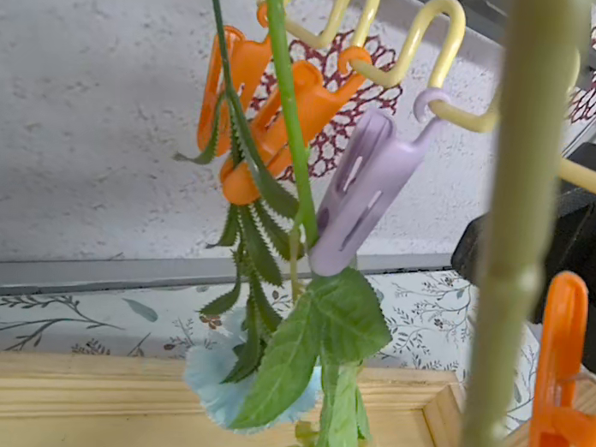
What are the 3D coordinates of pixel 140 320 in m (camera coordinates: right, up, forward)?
(-0.117, -0.074, 0.513)

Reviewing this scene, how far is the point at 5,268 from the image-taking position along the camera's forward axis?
50.9cm

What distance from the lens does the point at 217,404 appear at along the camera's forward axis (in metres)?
0.311

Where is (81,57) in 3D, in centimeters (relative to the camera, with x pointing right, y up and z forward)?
(-12.3, 9.4, 41.2)

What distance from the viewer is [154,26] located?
0.423 meters

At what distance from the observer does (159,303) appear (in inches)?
21.15

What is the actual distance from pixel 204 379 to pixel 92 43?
0.214m

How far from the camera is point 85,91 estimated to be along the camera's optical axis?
43.2 centimetres

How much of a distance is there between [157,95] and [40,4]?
3.79 inches

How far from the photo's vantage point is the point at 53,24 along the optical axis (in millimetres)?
389

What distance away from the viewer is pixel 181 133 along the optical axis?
496 millimetres

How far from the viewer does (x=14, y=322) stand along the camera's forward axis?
466 millimetres

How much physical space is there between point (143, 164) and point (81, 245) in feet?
0.278

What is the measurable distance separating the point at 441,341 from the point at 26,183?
43.4 cm

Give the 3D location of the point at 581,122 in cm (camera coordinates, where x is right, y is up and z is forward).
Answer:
(39.0, 13.5, 73.8)

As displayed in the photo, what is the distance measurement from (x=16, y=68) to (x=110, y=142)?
0.083m

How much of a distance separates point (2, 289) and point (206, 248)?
16.6 cm

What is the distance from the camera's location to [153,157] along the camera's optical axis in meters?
0.504
